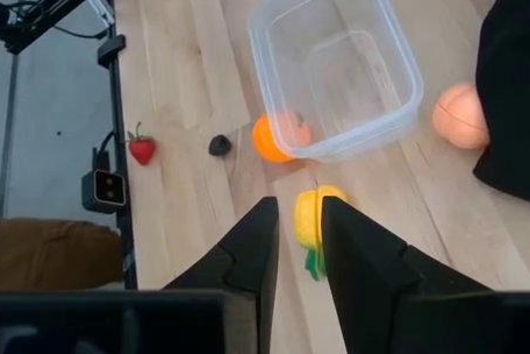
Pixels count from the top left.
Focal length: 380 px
1. With fake shallow focus locked on the nearest part of the scene, which of the peach-coloured ball or the strawberry near (141, 144) would look crisper?
the peach-coloured ball
2. Which half of the picture would contain the peach-coloured ball, right or left, after a flip that keeps the top and bottom edges where they are?
left
3. If a person looks straight into the lens, is the peach-coloured ball on their left side relative to the strawberry near (141, 144)?
yes
4. To move the orange near (293, 126) onto the spot of the strawberry near (141, 144) by the shortest path, which way does it go in the image, right or left?
left
